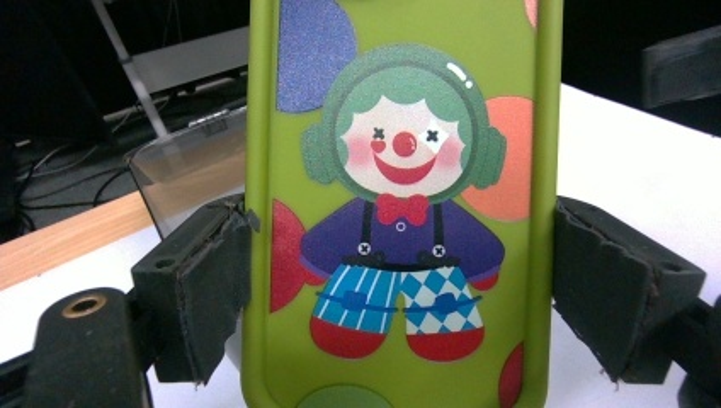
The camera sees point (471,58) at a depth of 82 millimeters.
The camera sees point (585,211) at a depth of 81 millimeters.
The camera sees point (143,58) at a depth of 1389 millimeters.
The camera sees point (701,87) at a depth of 147 millimeters.
